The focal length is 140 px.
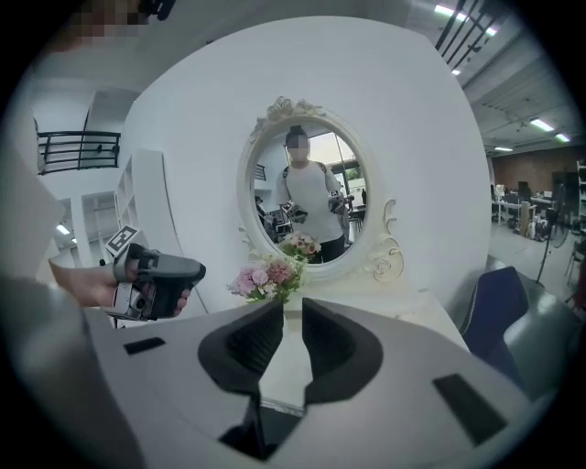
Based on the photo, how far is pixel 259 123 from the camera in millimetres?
423

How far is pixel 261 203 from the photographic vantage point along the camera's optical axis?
58.3 centimetres

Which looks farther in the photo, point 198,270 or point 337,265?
point 337,265

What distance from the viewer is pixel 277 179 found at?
1.789 ft

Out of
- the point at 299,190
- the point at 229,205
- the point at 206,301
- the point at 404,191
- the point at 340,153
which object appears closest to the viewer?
the point at 404,191

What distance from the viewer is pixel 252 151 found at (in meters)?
0.476

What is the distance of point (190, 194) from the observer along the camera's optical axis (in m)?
0.709

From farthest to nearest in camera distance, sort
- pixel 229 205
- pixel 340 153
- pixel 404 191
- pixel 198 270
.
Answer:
1. pixel 229 205
2. pixel 340 153
3. pixel 404 191
4. pixel 198 270

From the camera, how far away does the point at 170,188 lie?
78.4 centimetres

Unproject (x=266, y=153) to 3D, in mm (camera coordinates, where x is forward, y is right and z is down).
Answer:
(501, -104, -320)

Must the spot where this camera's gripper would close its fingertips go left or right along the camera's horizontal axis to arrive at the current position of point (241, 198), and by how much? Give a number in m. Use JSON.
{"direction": "left", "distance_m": 0.207}

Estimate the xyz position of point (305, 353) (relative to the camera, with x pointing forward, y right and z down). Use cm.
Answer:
(35.9, 3.9, 38.2)

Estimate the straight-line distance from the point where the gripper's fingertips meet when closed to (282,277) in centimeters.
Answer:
27.2

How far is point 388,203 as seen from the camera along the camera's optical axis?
1.245 feet

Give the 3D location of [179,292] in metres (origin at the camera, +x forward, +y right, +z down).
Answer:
(0.166, -0.172, 0.090)

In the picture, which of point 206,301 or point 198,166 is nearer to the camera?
point 198,166

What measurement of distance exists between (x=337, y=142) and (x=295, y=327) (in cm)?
69.1

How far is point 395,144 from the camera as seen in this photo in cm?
33.2

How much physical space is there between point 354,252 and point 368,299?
0.170m

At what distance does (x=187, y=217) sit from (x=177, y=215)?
0.483ft

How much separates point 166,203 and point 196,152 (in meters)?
0.489

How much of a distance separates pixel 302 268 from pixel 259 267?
130 mm

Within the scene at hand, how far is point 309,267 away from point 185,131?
1.086m

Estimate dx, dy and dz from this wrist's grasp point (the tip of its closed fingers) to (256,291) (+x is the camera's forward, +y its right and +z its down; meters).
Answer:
(0.278, -0.100, 0.119)

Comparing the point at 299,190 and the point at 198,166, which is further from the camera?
the point at 198,166

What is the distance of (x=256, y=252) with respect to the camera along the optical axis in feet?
1.920

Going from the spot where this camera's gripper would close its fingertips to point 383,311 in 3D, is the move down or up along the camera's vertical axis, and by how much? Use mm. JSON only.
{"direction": "down", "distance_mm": 184}
